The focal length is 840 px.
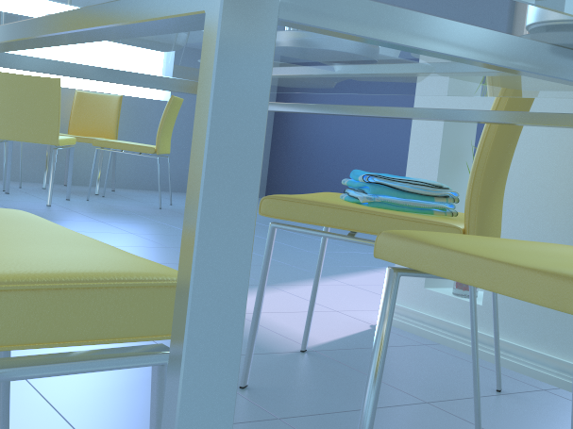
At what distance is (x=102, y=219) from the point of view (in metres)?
4.24

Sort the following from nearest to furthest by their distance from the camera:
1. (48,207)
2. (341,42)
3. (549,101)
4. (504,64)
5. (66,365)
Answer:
1. (66,365)
2. (504,64)
3. (341,42)
4. (549,101)
5. (48,207)

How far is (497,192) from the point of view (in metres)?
1.58

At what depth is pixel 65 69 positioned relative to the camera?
142 cm

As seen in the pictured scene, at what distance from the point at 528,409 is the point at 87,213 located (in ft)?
10.3

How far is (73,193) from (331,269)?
269 centimetres

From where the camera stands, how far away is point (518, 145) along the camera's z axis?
2.05 meters

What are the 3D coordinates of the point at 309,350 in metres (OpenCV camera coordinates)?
(0.05, 0.32, 2.00)

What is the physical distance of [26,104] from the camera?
4.54 meters

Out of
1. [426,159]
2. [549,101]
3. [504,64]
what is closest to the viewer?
[504,64]

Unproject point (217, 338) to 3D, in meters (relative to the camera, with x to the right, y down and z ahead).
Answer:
(-0.03, 0.06, 0.40)

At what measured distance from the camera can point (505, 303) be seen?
81.3 inches

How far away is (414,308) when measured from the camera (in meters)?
2.34

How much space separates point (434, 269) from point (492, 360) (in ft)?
3.72

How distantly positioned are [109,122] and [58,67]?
15.3 ft

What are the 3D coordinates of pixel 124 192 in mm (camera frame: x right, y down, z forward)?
(-1174, -158, 6065)

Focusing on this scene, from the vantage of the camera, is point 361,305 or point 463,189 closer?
point 463,189

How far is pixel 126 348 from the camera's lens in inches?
23.0

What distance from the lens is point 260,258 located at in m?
3.45

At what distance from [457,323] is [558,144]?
1.79 ft

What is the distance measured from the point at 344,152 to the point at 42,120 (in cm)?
244

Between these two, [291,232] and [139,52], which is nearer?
[139,52]

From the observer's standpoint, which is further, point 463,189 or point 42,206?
point 42,206
